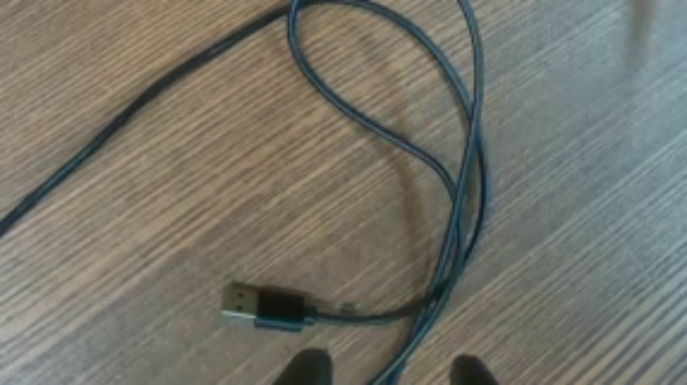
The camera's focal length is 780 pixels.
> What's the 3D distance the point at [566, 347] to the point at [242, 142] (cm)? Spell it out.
Fifteen centimetres.
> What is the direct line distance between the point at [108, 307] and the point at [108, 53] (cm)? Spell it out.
Nine centimetres.
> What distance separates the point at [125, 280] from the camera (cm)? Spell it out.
Twenty-eight centimetres.
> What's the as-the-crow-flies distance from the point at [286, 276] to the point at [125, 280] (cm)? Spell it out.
Six centimetres.
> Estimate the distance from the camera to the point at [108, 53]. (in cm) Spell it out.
Twenty-nine centimetres.
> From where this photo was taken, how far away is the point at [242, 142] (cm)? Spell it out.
Thirty centimetres.
